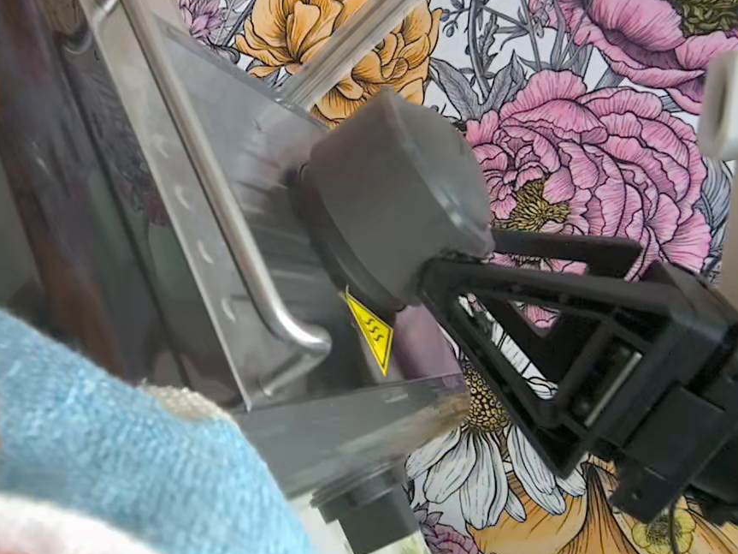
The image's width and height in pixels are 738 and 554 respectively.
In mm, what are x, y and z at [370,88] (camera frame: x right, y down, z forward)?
(-6, -263, 904)

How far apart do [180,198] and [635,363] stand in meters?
0.149

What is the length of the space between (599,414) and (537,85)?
2.212 feet

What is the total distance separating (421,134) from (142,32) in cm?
10.3

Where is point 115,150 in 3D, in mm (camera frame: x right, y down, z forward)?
(-68, -31, 148)

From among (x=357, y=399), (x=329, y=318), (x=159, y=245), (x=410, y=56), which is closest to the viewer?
(x=159, y=245)

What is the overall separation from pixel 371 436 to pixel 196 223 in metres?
0.080

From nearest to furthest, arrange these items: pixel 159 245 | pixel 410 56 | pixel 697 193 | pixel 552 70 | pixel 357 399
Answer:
pixel 159 245 < pixel 357 399 < pixel 697 193 < pixel 552 70 < pixel 410 56

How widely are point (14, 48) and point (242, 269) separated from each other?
0.295 ft

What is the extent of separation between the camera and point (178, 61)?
190 mm

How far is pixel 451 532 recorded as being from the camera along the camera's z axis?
0.785m

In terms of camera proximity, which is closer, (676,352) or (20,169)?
(20,169)

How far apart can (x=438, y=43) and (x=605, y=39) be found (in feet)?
0.709

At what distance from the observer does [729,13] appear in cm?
72.4

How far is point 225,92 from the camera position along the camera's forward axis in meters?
0.211

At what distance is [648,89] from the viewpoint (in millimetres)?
748

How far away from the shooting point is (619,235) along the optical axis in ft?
2.442

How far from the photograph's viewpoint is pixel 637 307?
0.639 feet

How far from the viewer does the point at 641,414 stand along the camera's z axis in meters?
0.198

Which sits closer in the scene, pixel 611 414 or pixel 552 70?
pixel 611 414

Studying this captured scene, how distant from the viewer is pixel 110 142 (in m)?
0.149

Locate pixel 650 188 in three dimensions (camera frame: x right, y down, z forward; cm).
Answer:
(32.3, -9.3, 73.7)

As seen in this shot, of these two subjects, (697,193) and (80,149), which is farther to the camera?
(697,193)
